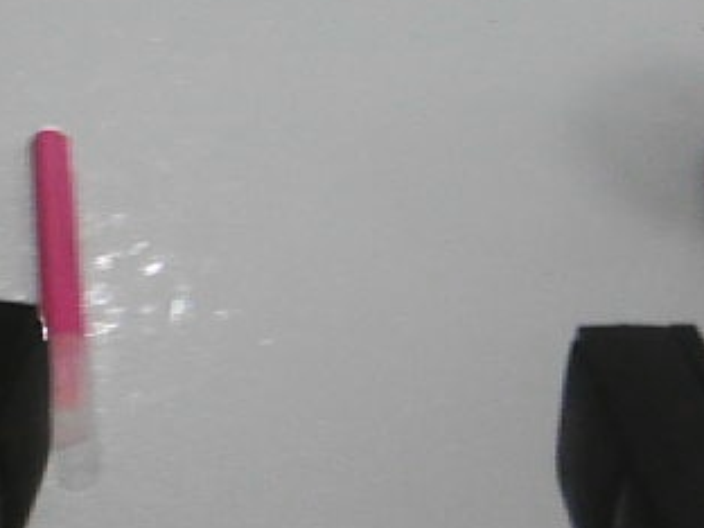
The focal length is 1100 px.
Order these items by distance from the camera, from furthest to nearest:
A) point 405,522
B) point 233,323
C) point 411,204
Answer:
point 411,204 → point 233,323 → point 405,522

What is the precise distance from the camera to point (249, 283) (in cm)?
41.8

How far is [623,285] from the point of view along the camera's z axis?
16.80 inches

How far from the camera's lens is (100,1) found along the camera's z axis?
493mm

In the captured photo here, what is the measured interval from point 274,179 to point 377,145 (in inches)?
1.82

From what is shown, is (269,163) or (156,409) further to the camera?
(269,163)

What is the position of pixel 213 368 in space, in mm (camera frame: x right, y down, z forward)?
(-49, 37, 398)

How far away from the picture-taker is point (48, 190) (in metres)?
0.419

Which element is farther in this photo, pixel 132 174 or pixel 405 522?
pixel 132 174

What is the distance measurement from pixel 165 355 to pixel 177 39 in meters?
0.156

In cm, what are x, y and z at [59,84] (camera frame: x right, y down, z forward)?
(-12.5, -7.6, 46.5)

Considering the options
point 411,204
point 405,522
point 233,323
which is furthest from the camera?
point 411,204

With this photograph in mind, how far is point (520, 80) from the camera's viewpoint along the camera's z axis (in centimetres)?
48.0

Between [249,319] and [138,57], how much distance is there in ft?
0.460

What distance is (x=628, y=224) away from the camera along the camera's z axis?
442 millimetres

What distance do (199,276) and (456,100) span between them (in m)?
0.138

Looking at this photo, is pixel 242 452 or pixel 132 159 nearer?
pixel 242 452

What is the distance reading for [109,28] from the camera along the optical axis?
19.05 inches

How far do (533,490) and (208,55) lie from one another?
22.8cm

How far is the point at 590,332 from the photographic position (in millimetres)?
110

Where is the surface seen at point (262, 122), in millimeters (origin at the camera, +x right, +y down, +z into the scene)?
(-37, -59, 459)

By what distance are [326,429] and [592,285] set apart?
117 millimetres

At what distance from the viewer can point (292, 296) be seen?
0.416m
